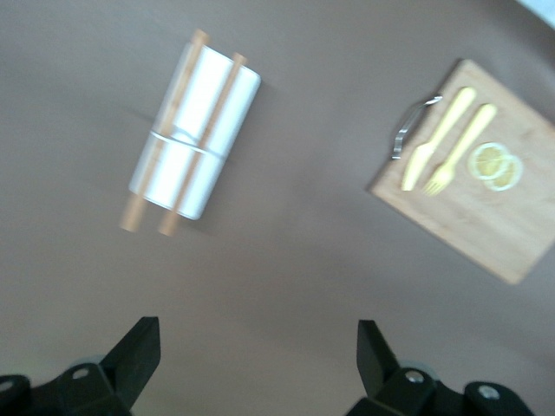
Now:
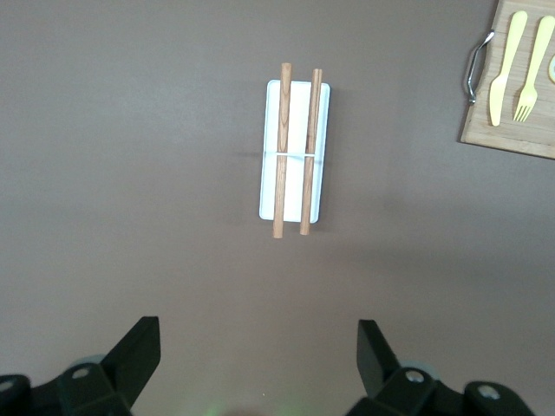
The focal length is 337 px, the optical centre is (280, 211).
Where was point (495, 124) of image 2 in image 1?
[406, 188]
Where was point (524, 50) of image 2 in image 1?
[459, 128]
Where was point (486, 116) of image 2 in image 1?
[401, 178]
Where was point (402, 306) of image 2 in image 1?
[255, 329]
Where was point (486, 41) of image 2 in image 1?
[430, 102]
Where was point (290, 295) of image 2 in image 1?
[142, 284]
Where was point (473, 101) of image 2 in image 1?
[395, 158]
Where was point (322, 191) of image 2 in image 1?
[212, 188]
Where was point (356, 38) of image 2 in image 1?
[308, 38]
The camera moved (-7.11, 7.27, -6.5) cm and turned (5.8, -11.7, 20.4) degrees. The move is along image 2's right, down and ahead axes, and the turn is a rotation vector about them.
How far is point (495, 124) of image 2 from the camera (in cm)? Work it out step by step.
In image 1: (406, 188)
Lens distortion: small
Without the rotation = (406, 188) rotated by (-5.8, 11.7, -20.4) degrees = (477, 162)
Shift in y = 162 - 124 = 38 px
Pixels from centre = 162 - 211 = -49 px
Depth = (focal length * move down - pixels from centre * move ahead) / shift = (337 * 7.27 - (-49) * (-6.5)) / 38 = (2449.99 - 318.5) / 38 = 2131.49 / 38 = 56.1 cm
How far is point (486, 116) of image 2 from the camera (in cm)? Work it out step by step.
In image 1: (401, 178)
Lens distortion: small
Without the rotation = (401, 178) rotated by (-5.8, 11.7, -20.4) degrees = (467, 154)
Shift in y = 154 - 116 = 38 px
Pixels from centre = 154 - 211 = -57 px
Depth = (focal length * move down - pixels from centre * move ahead) / shift = (337 * 7.27 - (-57) * (-6.5)) / 38 = (2449.99 - 370.5) / 38 = 2079.49 / 38 = 54.7 cm
